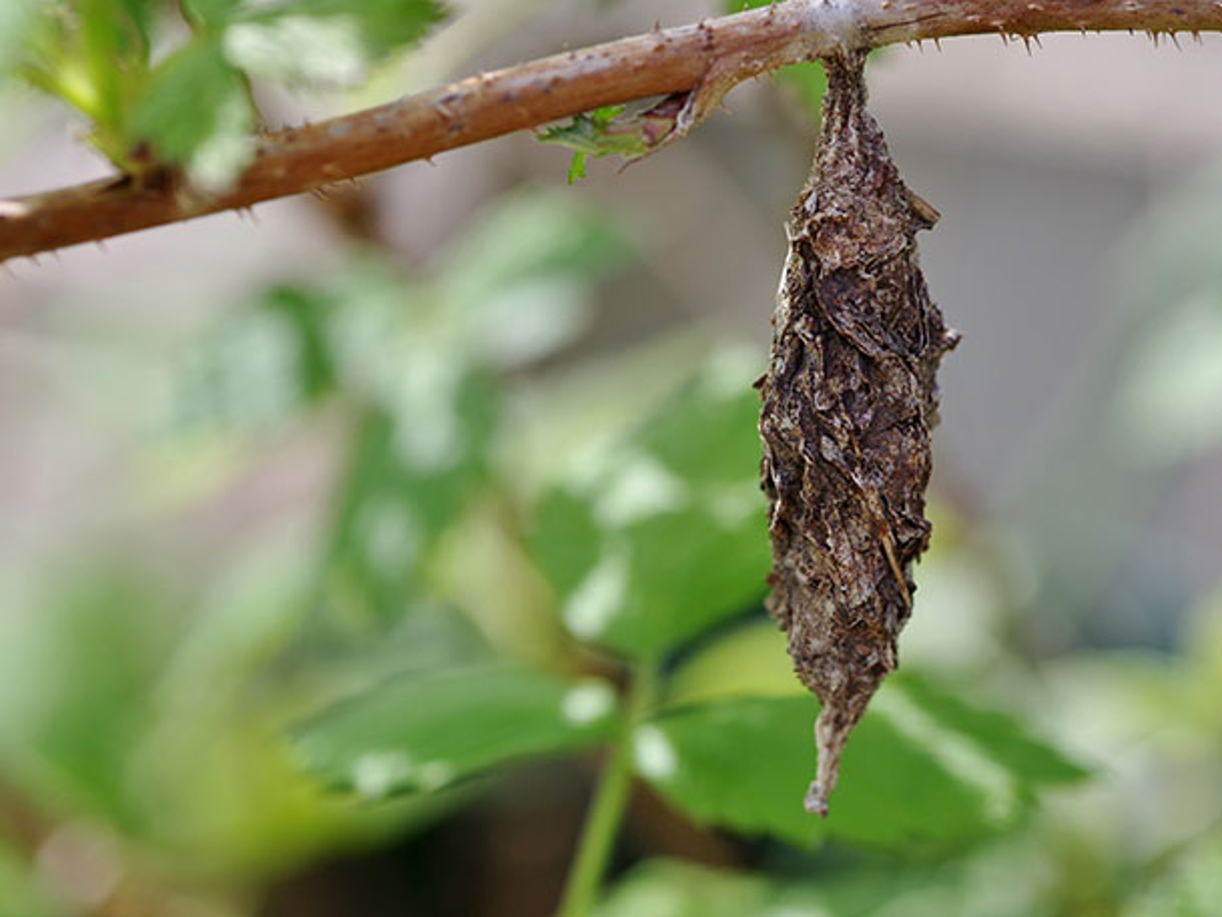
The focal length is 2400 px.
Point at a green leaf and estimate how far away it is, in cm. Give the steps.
Position in the image: (879, 771)
Edges: (635, 759), (1080, 775)
Apparent span = √((1080 − 635)² + (775 − 759)²) = 445 px
Physical span ≈ 2.8 cm
Depth = focal length × physical span / apparent span = 2400 × 2.8 / 445 = 15.1 cm
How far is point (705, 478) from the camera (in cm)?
16.4
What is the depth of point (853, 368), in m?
0.13
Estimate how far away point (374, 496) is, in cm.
19.4
